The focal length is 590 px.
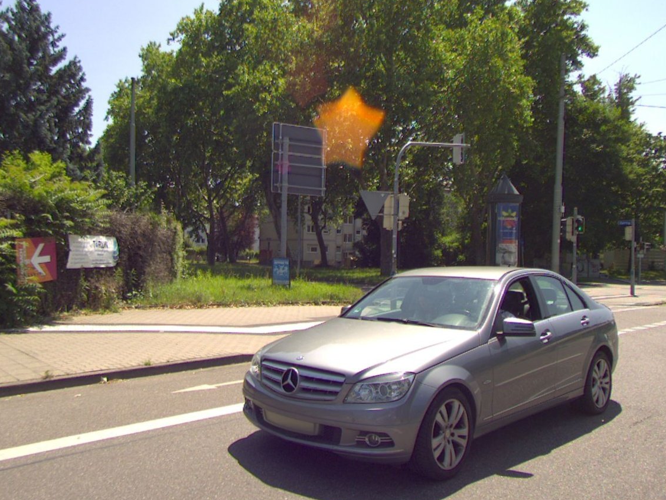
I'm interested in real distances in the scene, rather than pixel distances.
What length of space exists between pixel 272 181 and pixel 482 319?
1601cm

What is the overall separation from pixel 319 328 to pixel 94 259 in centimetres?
903

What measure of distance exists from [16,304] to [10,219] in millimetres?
1503

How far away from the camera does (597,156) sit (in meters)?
48.9

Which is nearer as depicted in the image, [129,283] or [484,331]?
[484,331]

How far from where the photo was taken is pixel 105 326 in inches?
421

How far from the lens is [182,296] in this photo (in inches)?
589

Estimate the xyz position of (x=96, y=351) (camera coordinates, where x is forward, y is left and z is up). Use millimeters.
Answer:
(8215, 3474, -1433)

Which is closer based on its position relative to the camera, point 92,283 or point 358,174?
point 92,283

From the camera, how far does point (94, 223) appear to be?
40.8 feet

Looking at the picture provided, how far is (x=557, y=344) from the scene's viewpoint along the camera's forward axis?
539 centimetres

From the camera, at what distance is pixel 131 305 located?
13675 millimetres

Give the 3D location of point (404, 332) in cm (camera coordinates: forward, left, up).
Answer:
(493, -57, -65)

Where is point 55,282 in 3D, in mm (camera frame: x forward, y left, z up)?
(11338, 5680, -649)

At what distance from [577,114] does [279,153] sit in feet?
125

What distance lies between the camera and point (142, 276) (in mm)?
14885

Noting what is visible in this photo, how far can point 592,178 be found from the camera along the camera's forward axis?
49.4 metres

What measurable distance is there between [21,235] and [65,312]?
2584mm

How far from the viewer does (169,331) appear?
34.6 ft

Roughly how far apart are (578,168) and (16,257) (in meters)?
47.4

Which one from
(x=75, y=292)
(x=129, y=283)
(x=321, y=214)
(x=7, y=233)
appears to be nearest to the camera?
(x=7, y=233)

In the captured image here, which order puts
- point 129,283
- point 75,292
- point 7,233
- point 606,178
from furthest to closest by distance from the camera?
point 606,178, point 129,283, point 75,292, point 7,233

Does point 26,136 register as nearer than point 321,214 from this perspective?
Yes
